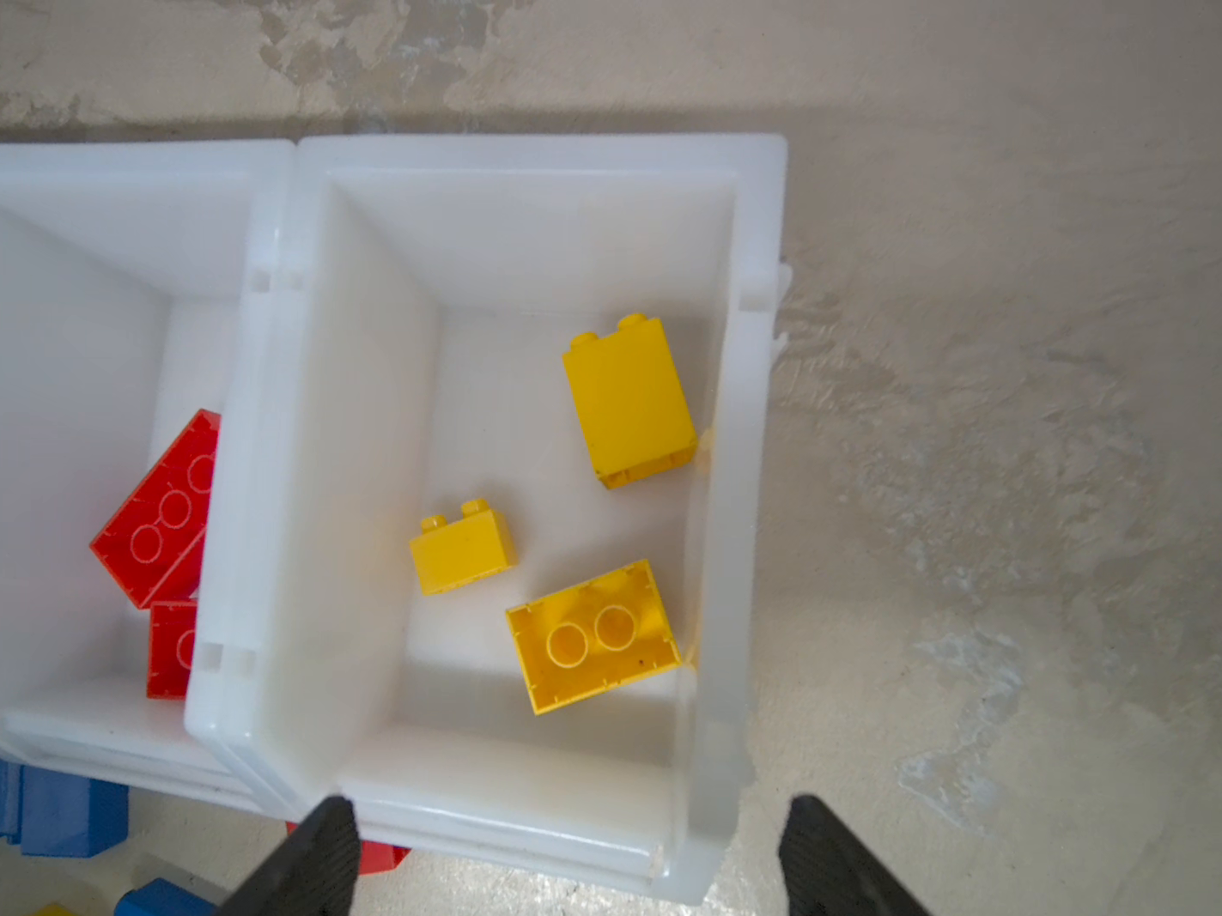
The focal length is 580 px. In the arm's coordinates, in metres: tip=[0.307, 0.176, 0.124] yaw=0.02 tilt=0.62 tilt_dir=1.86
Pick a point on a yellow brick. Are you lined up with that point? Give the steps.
Yellow brick: pixel (593, 638)
Spot straight below the gripper: (623, 706)
Offset right in the image ≈ -0.007 m
Offset up in the image ≈ 0.023 m
Image right, in the arm's axes = (cos(yaw), sin(yaw)) = (cos(0.02), sin(0.02)) = (1.000, 0.020)
Image up, in the arm's axes = (-sin(yaw), cos(yaw)) = (-0.020, 1.000)
Move = offset right × image right + offset up × image up = -0.007 × (1.000, 0.020) + 0.023 × (-0.020, 1.000) = (-0.007, 0.023) m
Target = tip + move = (0.307, 0.176) + (-0.007, 0.023) = (0.300, 0.199) m
Distance to move = √((-0.007)² + 0.023²) = 0.024 m
Lined up (within 0.02 m)? 0.024 ≥ 0.02, so no
